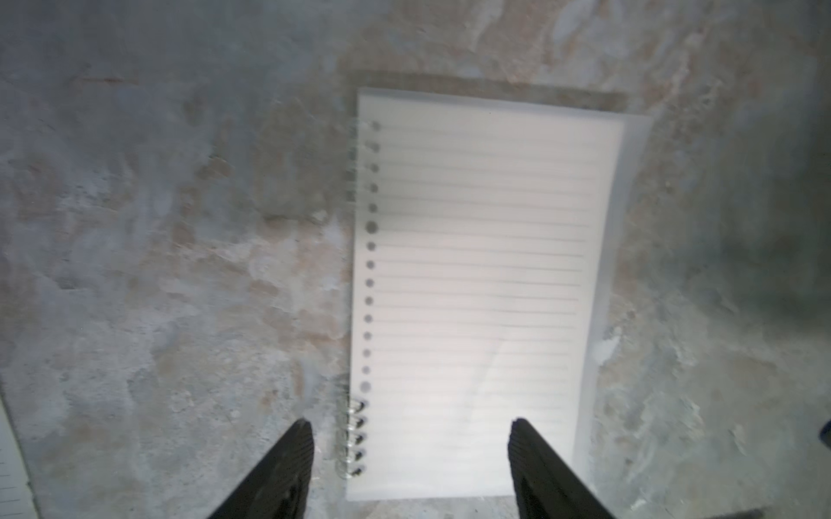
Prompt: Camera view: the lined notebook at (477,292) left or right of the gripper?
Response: Confirmed: right.

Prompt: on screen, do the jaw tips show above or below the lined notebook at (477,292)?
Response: In the photo, the jaw tips are below the lined notebook at (477,292).

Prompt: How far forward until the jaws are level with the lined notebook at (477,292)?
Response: Something like 8.6 centimeters.

